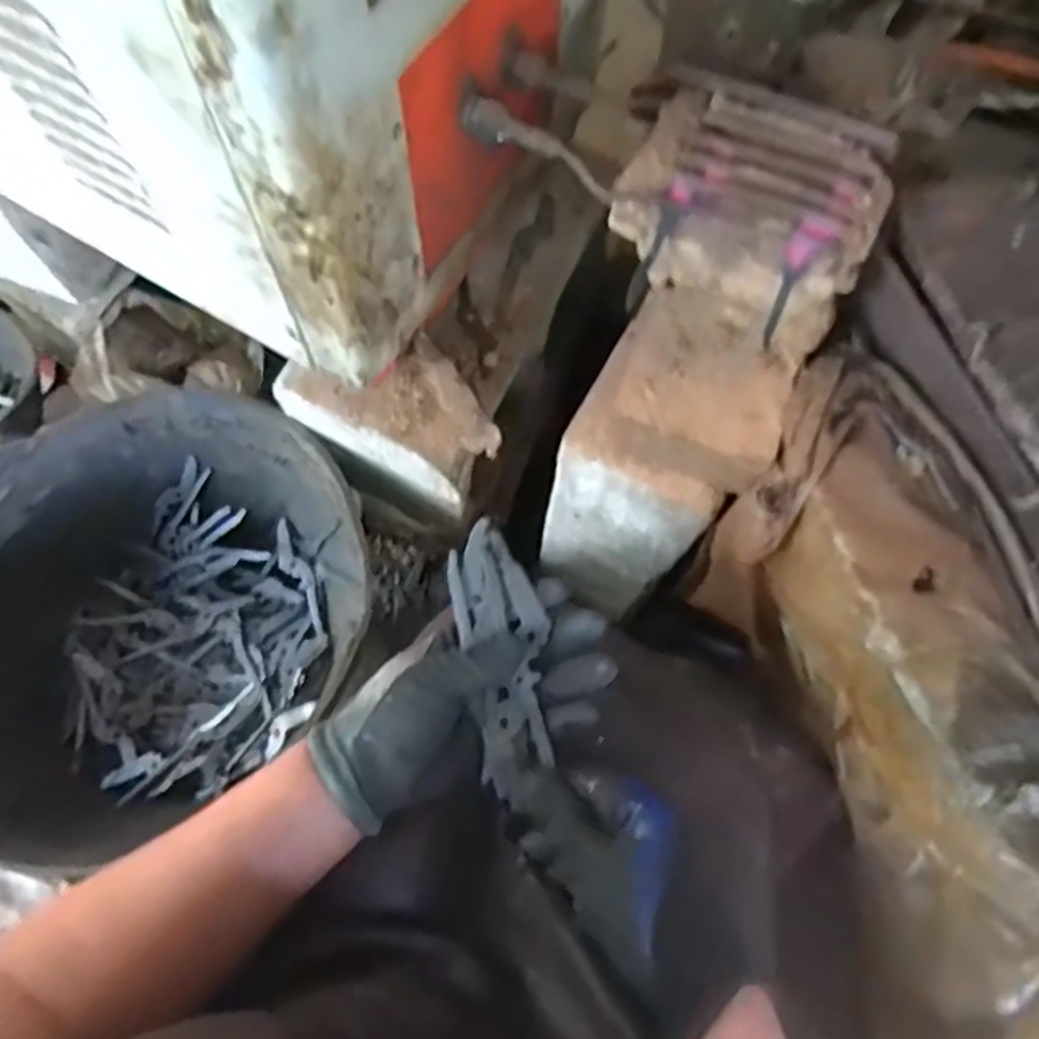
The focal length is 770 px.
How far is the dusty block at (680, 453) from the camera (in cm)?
63.5
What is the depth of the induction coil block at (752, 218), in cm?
52.9
